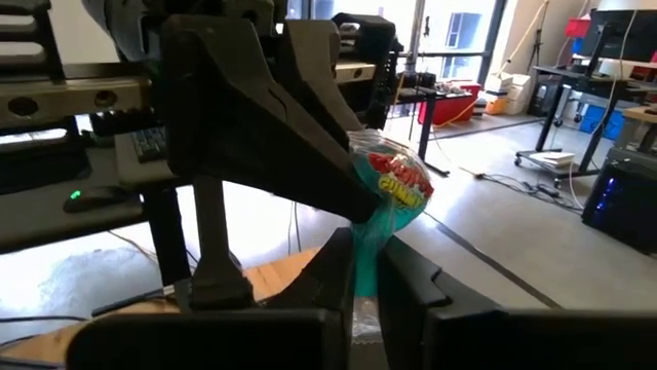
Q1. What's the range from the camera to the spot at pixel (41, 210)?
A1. approximately 0.76 m

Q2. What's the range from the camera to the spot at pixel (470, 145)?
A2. approximately 3.98 m

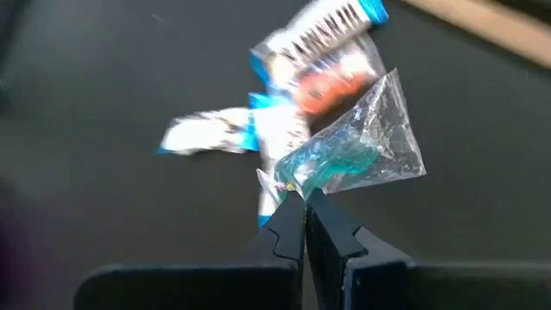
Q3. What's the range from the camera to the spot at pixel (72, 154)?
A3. approximately 0.30 m

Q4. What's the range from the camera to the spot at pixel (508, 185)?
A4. approximately 0.14 m

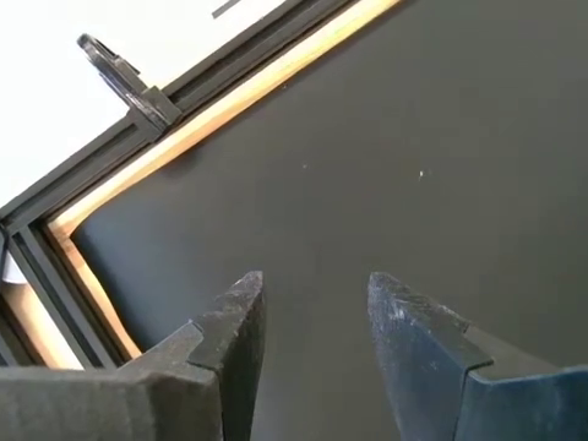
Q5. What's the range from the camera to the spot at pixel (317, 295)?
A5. approximately 0.25 m

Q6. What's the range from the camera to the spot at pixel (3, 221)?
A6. approximately 0.25 m

